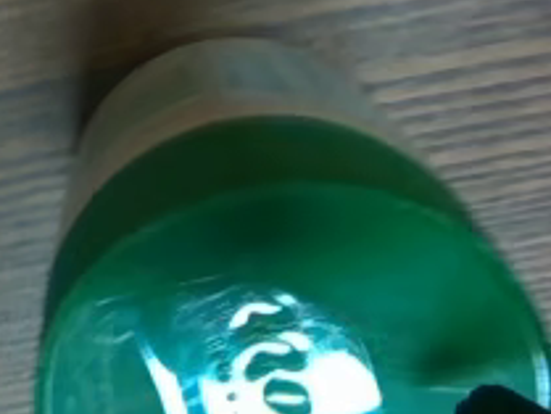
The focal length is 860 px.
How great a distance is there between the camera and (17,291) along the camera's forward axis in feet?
0.639

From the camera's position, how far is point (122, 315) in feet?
0.353

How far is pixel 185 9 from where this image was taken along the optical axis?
17.6 cm

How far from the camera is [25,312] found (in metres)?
0.197

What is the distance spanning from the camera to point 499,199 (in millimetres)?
202

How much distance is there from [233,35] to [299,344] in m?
0.087

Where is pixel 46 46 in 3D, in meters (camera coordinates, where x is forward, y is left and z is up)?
(0.174, 0.048, 0.034)

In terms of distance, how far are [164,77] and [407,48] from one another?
0.054m

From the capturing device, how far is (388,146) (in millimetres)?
129

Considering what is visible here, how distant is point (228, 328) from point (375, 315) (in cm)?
1.7

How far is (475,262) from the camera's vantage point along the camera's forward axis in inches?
4.39

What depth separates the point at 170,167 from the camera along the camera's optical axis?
11.4 cm

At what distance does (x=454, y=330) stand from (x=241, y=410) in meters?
0.027

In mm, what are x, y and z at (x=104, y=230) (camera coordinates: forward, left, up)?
(110, 22, -3)

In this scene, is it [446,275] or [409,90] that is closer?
[446,275]

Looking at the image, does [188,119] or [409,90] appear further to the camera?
[409,90]

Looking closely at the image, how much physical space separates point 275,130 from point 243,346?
0.029 m

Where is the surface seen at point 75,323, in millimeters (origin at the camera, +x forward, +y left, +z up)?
(107, 25, -15)

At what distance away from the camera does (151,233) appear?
4.14 inches

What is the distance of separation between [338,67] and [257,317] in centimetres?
8.9
